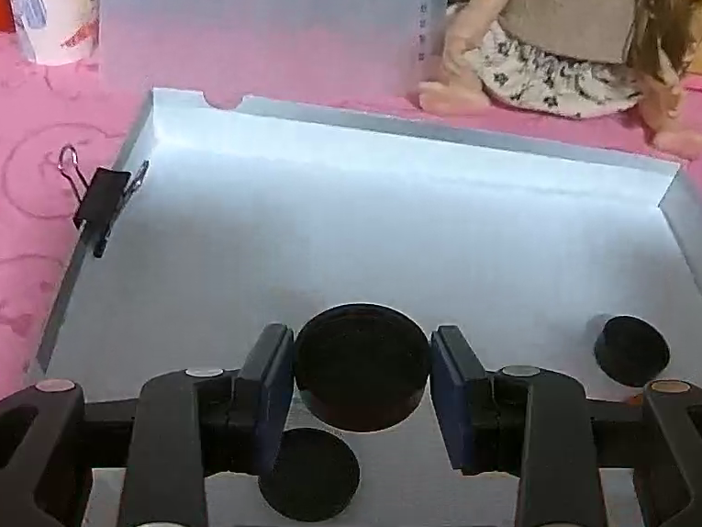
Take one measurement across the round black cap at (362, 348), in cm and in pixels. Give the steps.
True size: about 3.1 cm
Opposite edges: (362, 303), (362, 431)
Size in pixels = 431 - 303 = 128 px
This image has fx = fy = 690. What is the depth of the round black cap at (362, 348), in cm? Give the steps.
Depth = focal length * true size / size in pixels = 690 * 3.1 / 128 = 16.7 cm
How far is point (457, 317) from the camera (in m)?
0.29
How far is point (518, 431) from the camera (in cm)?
9.9
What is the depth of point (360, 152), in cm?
35.5
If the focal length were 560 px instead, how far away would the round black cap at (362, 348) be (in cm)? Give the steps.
Depth = focal length * true size / size in pixels = 560 * 3.1 / 128 = 13.6 cm
